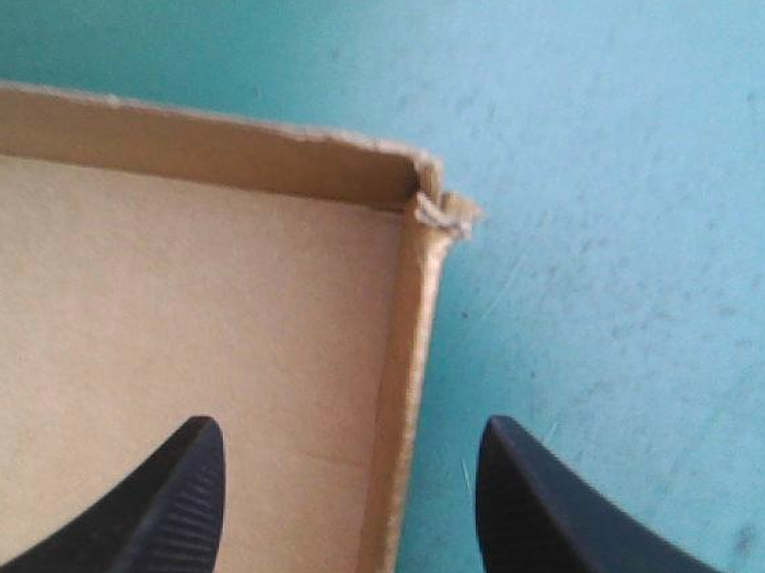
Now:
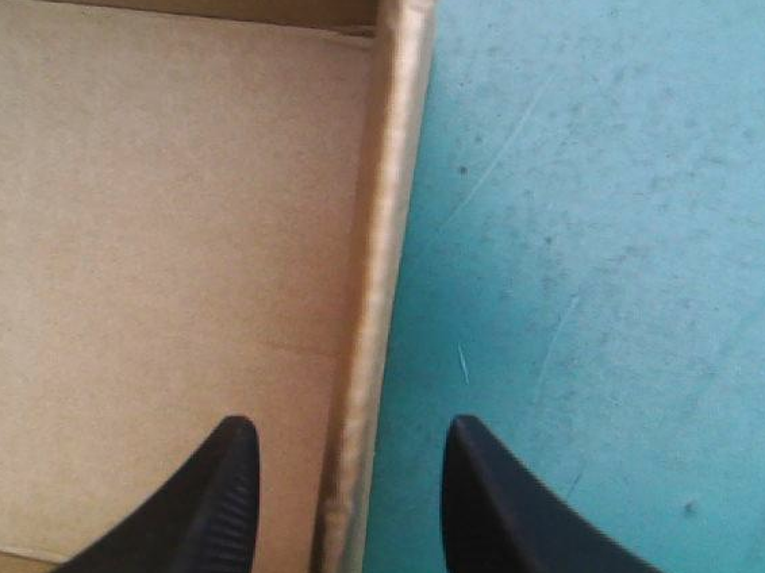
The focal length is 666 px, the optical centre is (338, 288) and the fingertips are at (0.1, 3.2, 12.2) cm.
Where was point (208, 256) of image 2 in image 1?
[260, 378]
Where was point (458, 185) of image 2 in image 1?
[461, 327]
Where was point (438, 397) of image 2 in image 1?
[445, 503]
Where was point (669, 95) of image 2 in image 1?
[625, 262]
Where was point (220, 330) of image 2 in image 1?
[268, 440]
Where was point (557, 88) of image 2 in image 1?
[537, 253]
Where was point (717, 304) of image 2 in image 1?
[667, 431]
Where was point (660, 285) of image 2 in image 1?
[622, 415]
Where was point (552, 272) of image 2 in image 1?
[536, 400]
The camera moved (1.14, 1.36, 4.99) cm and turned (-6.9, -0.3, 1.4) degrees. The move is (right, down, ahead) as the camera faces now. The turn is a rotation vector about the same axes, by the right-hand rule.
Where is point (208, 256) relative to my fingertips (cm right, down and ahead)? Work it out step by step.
In image 1: (260, 378)
Lens distortion: small
With the camera's turn undone = (260, 378) rotated by (6.9, 0.3, -1.4) degrees = (265, 299)
Shift in x = 265 - 208 = 57 px
Pixels from centre = 265 - 338 = -73 px
Depth = (focal length * move right - pixels from centre * move ahead) / shift = (666 * 1.14 - (-73) * 4.99) / 57 = (759.24 - (-364.27)) / 57 = 1123.51 / 57 = 19.7 cm
Right of the camera = (x - centre x) * depth / focal length = (208 - 338) * 19.7 / 666 = -3.8 cm
Down from the camera = (y - centre y) * depth / focal length = (256 - 288) * 19.7 / 666 = -0.9 cm
Offset = (right, down, depth) - fingertips = (-3.8, -0.9, 19.7) - (0.1, 3.2, 12.2) = (-3.9, -4.1, 7.5) cm
Is that point where the fingertips would close? no
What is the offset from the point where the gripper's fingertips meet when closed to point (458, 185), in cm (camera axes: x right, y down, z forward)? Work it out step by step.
In image 1: (461, 327)
Lens distortion: small
With the camera's turn undone = (461, 327) rotated by (6.9, 0.3, -1.4) degrees = (465, 244)
Shift in y = 244 - 185 = 59 px
Pixels from centre = 244 - 288 = -44 px
Depth = (focal length * move down - pixels from centre * move ahead) / shift = (666 * 1.36 - (-44) * 4.99) / 59 = (905.76 - (-219.56)) / 59 = 1125.32 / 59 = 19.1 cm
Right of the camera = (x - centre x) * depth / focal length = (458 - 338) * 19.1 / 666 = 3.4 cm
Down from the camera = (y - centre y) * depth / focal length = (185 - 288) * 19.1 / 666 = -3.0 cm
Offset = (right, down, depth) - fingertips = (3.4, -3.0, 19.1) - (0.1, 3.2, 12.2) = (3.3, -6.2, 6.9) cm
Is that point where the fingertips would close? no
